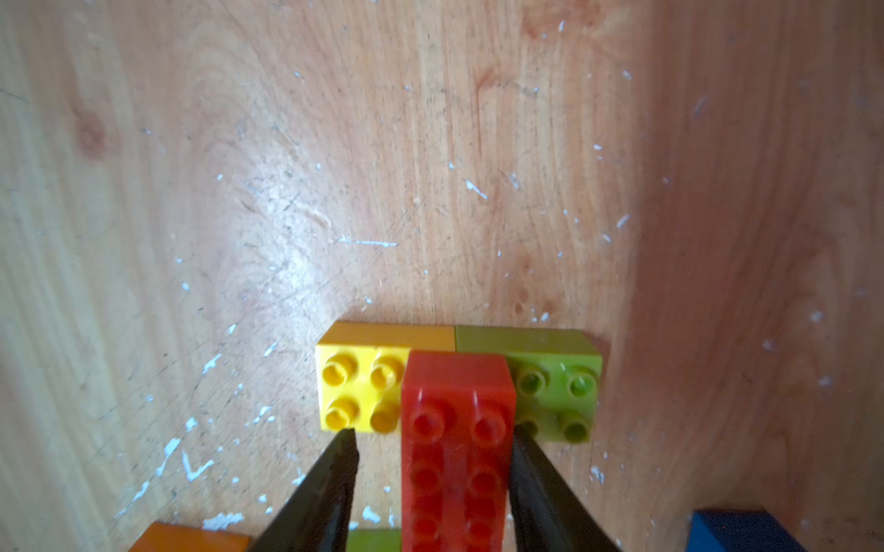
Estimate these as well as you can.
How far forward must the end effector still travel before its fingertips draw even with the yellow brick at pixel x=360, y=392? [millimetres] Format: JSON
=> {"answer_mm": 16}
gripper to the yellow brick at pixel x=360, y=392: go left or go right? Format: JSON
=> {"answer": "left"}
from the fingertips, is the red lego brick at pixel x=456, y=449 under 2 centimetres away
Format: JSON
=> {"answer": true}
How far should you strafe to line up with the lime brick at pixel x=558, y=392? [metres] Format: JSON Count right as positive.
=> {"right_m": 0.042}
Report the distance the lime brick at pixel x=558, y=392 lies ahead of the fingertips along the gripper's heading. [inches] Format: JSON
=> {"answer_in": 0.6}
